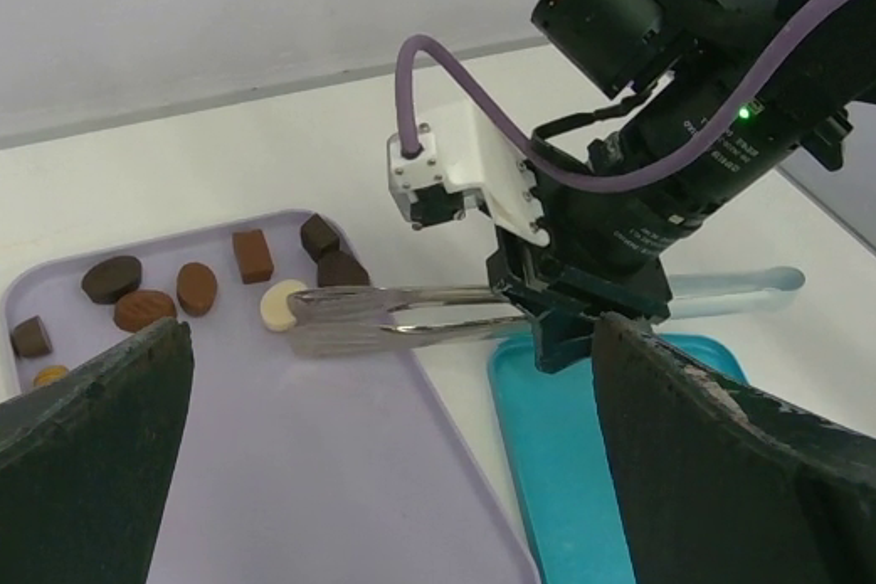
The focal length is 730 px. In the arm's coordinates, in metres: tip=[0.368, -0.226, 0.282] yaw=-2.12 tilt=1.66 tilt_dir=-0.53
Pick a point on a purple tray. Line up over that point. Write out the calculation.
Purple tray: at (342, 539)
Going straight down, the gripper lands: below the image
Gap right in the image: about 0.020 m
Gap up in the image: about 0.064 m
Image right, in the arm's axes = (cos(yaw), sin(yaw)) = (cos(-2.12), sin(-2.12)) = (-0.522, -0.853)
Image up, in the arm's axes = (-sin(yaw), cos(yaw)) = (0.853, -0.522)
Move = gap right * image right + gap up * image up = 0.020 * (-0.522, -0.853) + 0.064 * (0.853, -0.522) = (0.044, -0.050) m
Goal = tip + move = (0.368, -0.226) + (0.044, -0.050) = (0.412, -0.276) m
Length of the move = sqrt(0.044^2 + (-0.050)^2) = 0.067 m
Lined up to begin with (within 0.02 m)? 0.067 >= 0.02, so no
